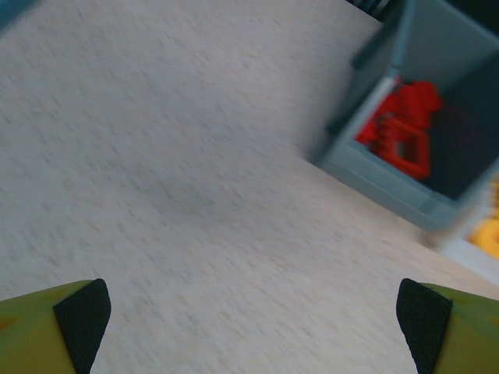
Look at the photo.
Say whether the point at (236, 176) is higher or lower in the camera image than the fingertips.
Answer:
higher
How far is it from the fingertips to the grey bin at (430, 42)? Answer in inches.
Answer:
about 17.5 inches
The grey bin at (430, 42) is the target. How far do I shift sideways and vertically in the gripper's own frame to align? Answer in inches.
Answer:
9.1 inches to the right, then 2.5 inches up
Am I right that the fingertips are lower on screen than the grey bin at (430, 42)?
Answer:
yes
